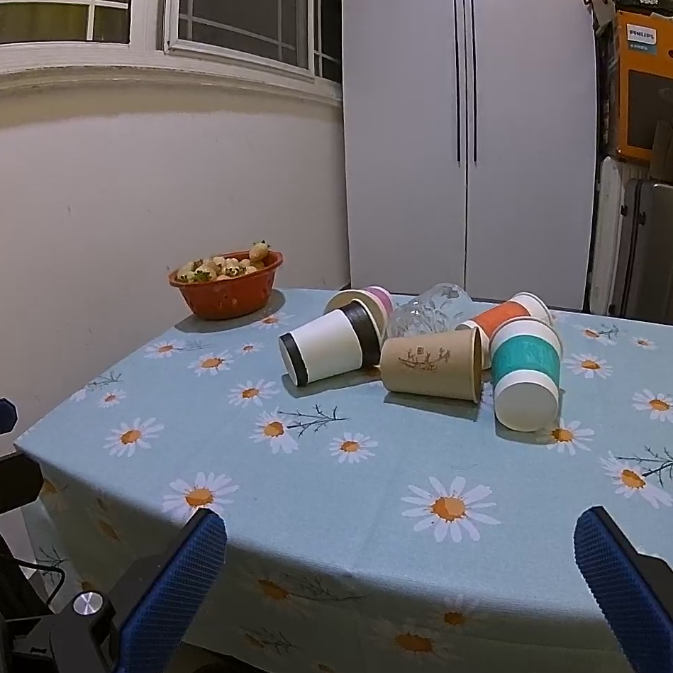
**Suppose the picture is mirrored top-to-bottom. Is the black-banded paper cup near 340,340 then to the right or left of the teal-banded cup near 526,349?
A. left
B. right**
A

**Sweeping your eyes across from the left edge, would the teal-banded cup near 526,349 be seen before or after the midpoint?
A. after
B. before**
A

